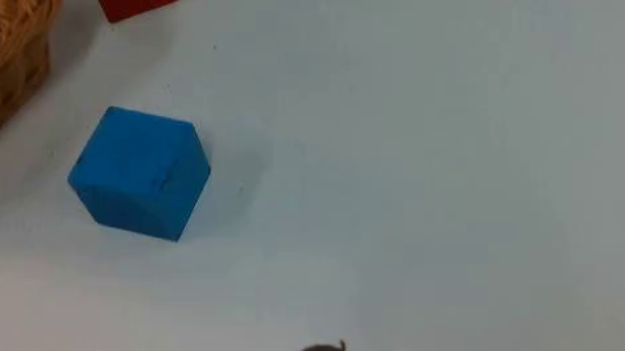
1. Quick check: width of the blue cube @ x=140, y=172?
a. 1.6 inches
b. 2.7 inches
b
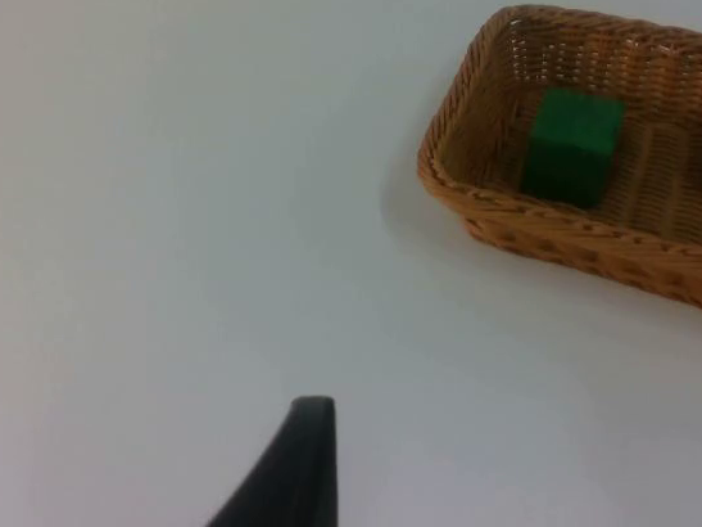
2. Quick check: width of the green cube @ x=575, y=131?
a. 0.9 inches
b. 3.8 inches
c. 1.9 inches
c
